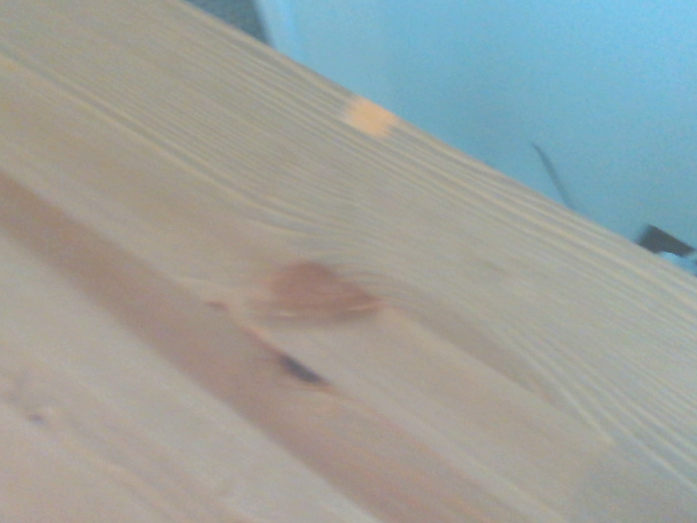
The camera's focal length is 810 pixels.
deeper object, pixel (x=605, y=486) vs pixel (x=682, y=201) = pixel (x=682, y=201)
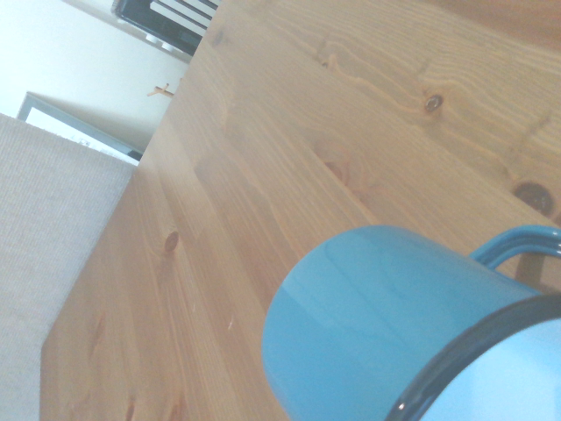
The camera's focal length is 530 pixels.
deeper object, pixel (x=300, y=91) vs pixel (x=432, y=165) = pixel (x=300, y=91)
